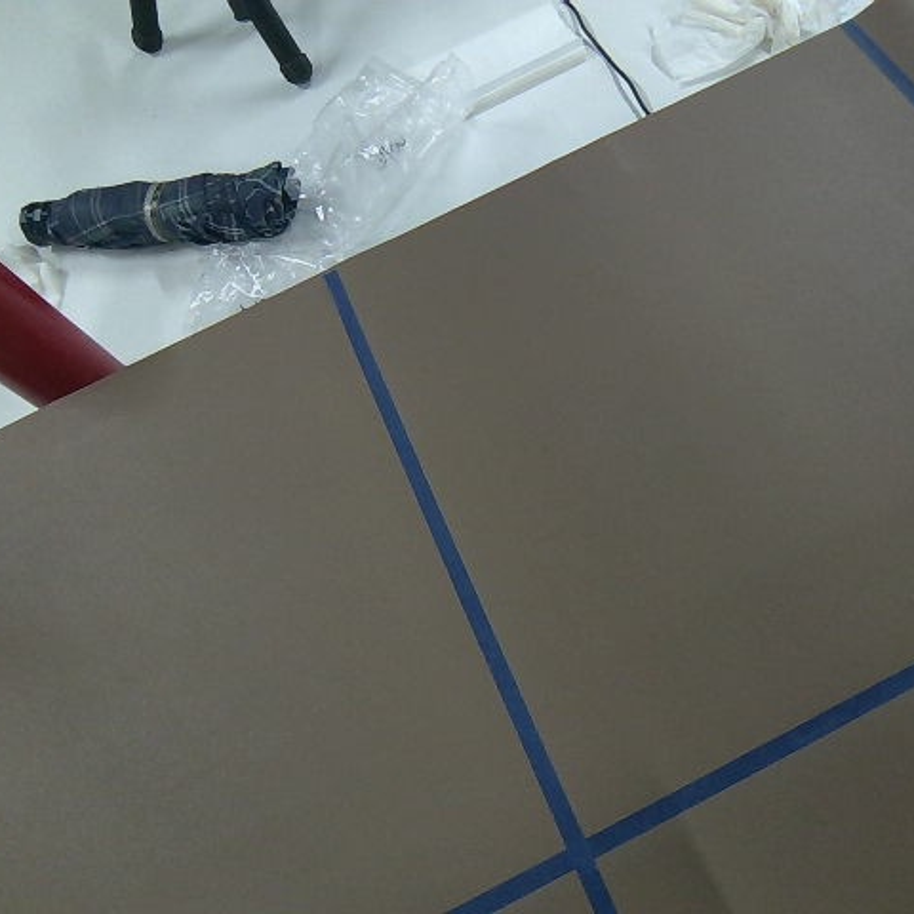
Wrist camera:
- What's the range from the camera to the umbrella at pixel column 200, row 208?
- Maybe 70.9cm.
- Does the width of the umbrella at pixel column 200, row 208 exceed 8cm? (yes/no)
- no
